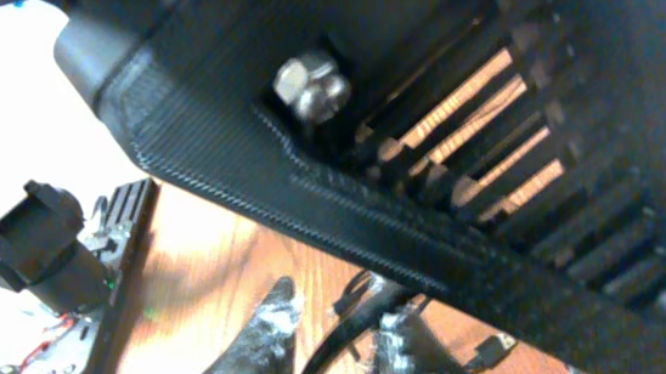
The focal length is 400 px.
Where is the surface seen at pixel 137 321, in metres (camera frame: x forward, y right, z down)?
(0.421, -0.210, 0.144)

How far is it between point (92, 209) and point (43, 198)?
0.249m

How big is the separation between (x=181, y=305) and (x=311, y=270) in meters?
0.146

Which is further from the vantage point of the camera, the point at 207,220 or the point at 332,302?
the point at 207,220

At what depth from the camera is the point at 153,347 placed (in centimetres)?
39.0

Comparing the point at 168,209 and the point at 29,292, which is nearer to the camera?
the point at 29,292

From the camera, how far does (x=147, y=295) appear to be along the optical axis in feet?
1.457

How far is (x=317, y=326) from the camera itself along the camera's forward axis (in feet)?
1.199

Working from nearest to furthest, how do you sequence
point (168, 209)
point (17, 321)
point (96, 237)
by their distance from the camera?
point (17, 321)
point (96, 237)
point (168, 209)

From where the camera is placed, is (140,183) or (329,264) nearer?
(329,264)

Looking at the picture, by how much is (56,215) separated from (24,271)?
5.5cm

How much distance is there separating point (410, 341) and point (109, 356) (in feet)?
1.421

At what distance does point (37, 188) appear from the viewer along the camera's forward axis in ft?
1.139

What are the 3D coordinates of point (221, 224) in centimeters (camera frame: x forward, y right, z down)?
(50.1, -14.2, 4.7)

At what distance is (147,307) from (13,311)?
13.6 centimetres

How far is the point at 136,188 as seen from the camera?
57.2cm

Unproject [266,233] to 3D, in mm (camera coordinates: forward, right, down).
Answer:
(468, -79, 55)

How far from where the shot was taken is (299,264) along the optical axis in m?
0.425

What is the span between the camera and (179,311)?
0.417m

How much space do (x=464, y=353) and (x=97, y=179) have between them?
24.46 inches

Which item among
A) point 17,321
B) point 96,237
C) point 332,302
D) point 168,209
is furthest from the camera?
point 168,209

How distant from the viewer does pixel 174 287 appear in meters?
0.443

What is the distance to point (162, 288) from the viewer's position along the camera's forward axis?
0.446 metres
